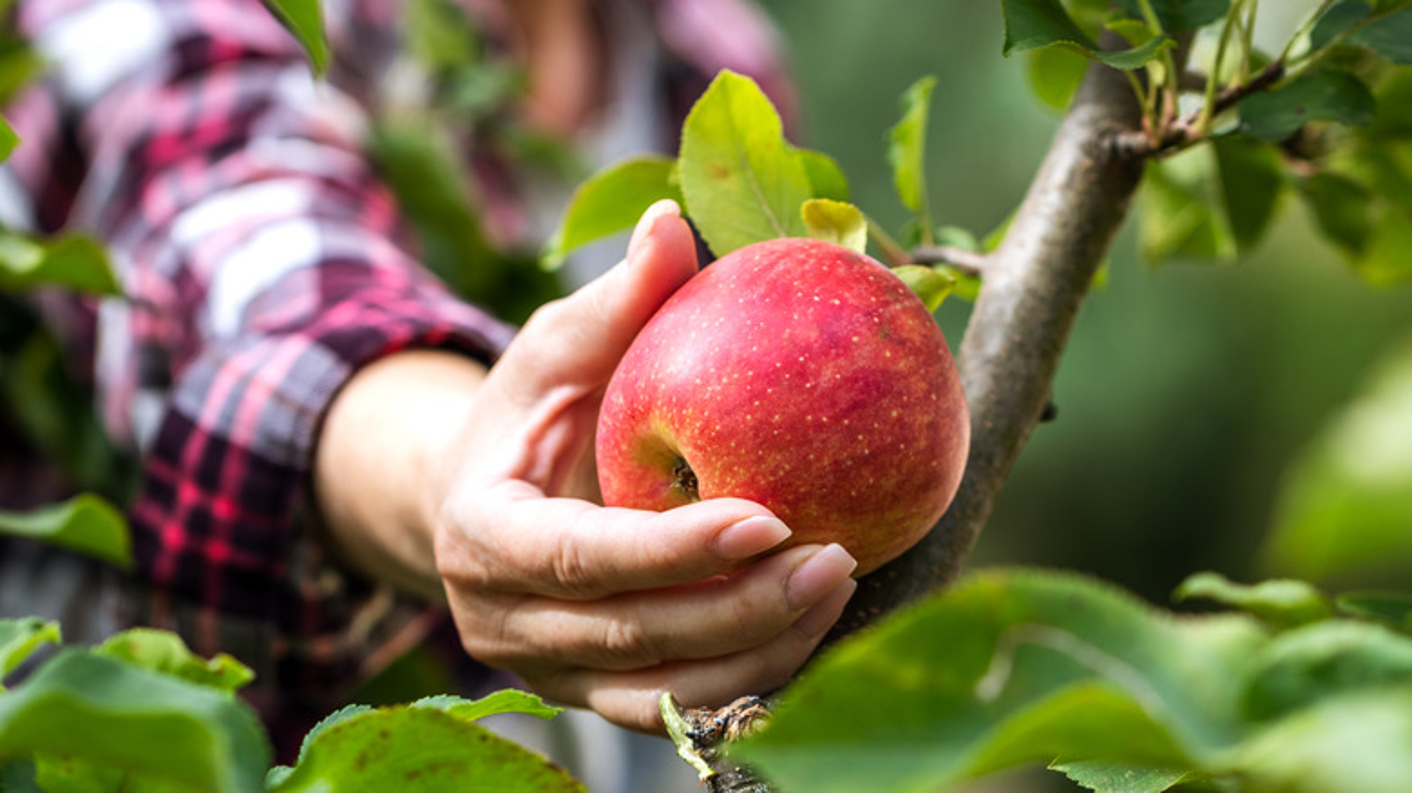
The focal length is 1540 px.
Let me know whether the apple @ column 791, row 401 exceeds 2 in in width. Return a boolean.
true
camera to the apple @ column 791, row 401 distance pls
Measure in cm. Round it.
The apple @ column 791, row 401 sits about 33 cm away.
